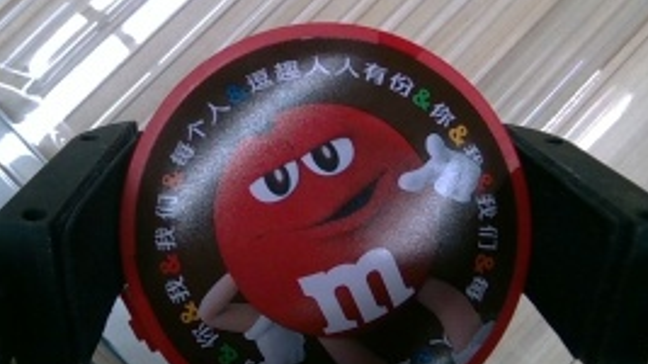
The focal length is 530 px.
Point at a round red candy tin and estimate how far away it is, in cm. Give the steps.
Location: (326, 207)
Edges: (122, 229), (527, 229)
Size in the image = 527 - 122 = 405 px
Physical size ≈ 6.6 cm
Depth = focal length · physical size / size in the image = 530 · 6.6 / 405 = 8.6 cm
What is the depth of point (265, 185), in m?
0.084
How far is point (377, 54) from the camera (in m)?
0.084
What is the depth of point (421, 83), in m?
0.084
